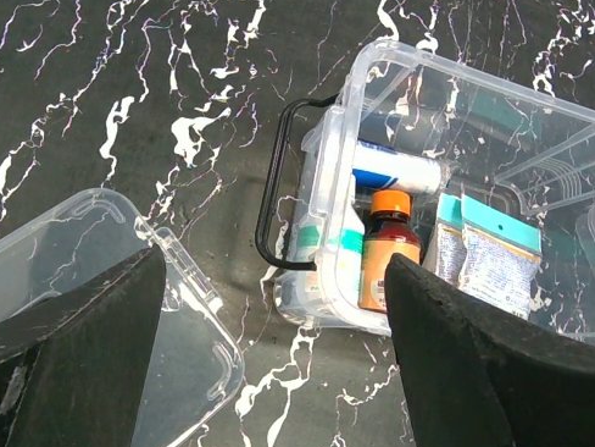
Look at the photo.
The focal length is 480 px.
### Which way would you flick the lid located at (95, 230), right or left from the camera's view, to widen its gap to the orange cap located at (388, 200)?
left

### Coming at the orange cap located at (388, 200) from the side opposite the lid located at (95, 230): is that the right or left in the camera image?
right

